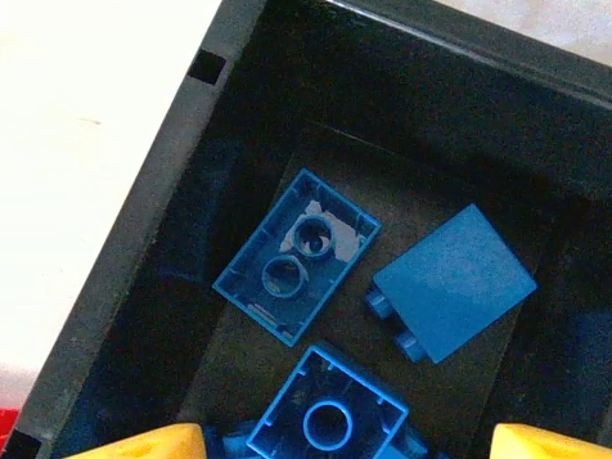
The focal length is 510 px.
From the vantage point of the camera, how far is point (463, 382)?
17.0 centimetres

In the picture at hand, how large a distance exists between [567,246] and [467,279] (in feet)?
0.134

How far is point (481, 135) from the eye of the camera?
0.467 ft

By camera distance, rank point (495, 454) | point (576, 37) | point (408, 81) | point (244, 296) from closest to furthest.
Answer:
point (495, 454)
point (408, 81)
point (244, 296)
point (576, 37)

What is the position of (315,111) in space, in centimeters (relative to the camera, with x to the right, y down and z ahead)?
(0.4, -4.1, 17.9)

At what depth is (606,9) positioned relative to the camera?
193 mm

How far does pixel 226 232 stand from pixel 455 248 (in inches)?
2.68

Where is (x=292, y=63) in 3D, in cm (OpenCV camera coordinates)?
(-0.4, -4.7, 14.7)

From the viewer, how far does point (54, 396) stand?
10.5 cm

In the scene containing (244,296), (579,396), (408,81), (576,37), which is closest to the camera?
(579,396)

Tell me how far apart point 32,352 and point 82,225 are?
0.050 m

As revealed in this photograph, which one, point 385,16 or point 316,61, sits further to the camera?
point 316,61

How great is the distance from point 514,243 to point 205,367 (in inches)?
4.68

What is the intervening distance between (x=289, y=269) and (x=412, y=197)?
5.4cm

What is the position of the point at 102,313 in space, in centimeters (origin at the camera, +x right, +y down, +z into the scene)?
(-4.2, 1.8, 10.8)

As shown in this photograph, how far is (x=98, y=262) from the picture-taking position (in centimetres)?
11.0

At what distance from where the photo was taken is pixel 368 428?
145mm

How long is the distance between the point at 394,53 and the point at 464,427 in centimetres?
12.4

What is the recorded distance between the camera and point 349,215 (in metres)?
0.165

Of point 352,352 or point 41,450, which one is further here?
point 352,352

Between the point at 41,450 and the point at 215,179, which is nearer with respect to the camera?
the point at 41,450

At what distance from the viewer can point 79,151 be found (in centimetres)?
20.2

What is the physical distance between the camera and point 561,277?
0.152m
